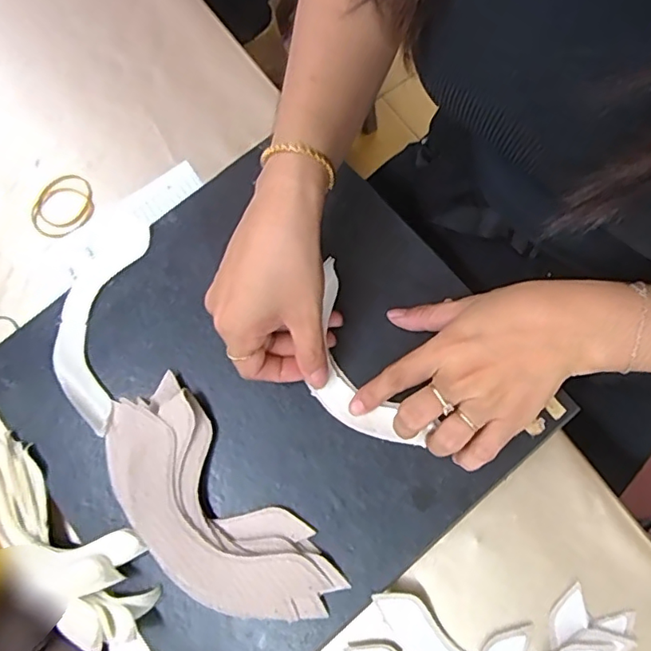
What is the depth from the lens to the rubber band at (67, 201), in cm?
43.3
